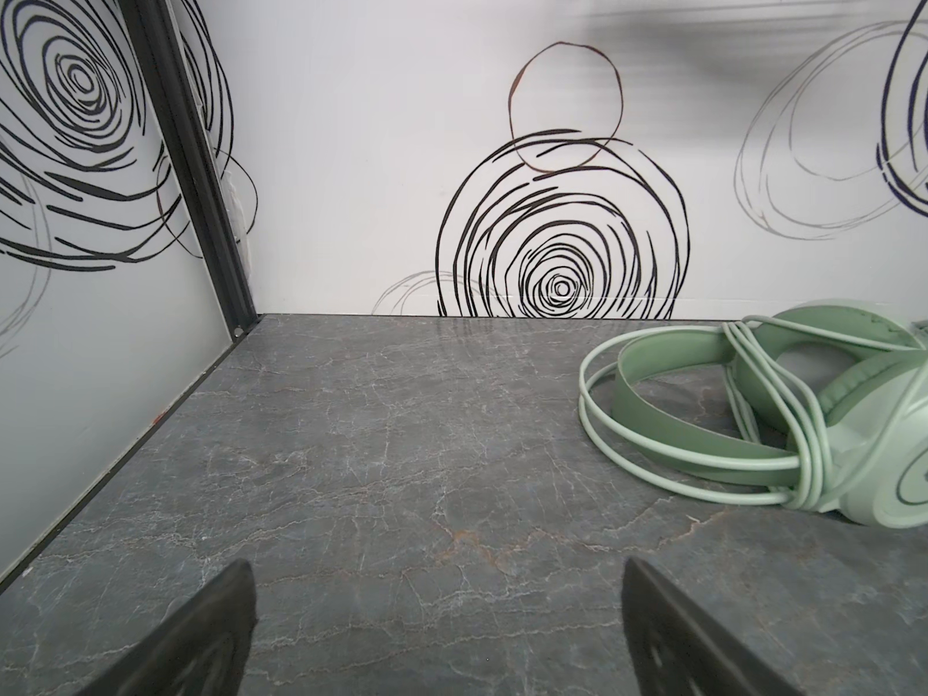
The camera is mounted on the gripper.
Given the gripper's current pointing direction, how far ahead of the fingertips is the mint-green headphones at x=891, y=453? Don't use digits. Ten centimetres.
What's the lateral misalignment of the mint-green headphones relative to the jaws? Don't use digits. Right by twenty-four centimetres.
